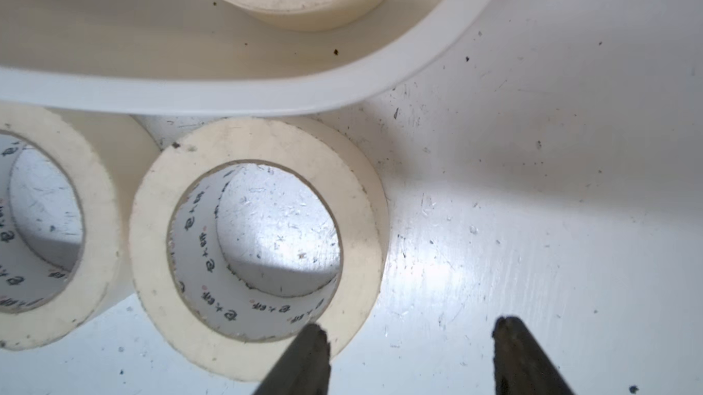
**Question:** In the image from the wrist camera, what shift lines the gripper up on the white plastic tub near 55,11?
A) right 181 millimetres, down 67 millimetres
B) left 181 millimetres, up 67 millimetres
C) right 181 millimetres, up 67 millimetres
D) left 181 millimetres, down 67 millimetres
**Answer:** B

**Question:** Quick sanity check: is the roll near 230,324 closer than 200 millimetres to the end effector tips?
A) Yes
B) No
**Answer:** A

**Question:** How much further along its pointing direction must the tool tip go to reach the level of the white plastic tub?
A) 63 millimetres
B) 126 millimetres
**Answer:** B

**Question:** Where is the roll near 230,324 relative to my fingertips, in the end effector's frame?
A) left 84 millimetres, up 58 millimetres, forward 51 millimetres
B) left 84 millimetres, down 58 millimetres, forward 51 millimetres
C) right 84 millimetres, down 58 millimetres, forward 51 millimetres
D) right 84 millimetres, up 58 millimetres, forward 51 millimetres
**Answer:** B

